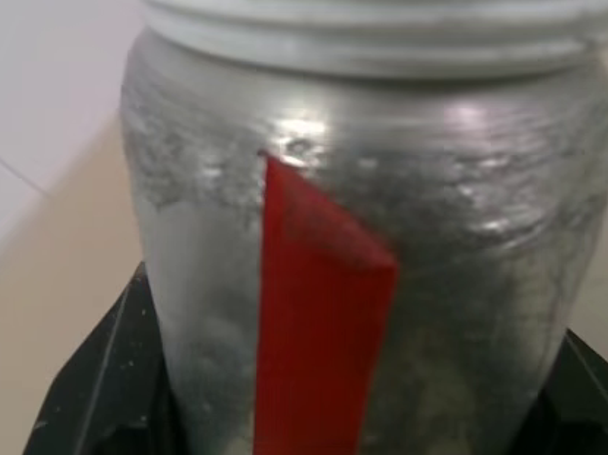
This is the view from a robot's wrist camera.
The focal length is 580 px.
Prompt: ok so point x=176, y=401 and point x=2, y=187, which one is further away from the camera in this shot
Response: point x=2, y=187

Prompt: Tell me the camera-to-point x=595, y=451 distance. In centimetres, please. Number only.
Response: 6.3

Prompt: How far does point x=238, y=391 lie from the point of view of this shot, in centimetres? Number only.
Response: 5.5

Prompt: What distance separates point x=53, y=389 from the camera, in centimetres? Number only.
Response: 6.1

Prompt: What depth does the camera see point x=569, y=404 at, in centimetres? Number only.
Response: 6.3

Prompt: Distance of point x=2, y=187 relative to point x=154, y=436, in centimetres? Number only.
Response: 54.1

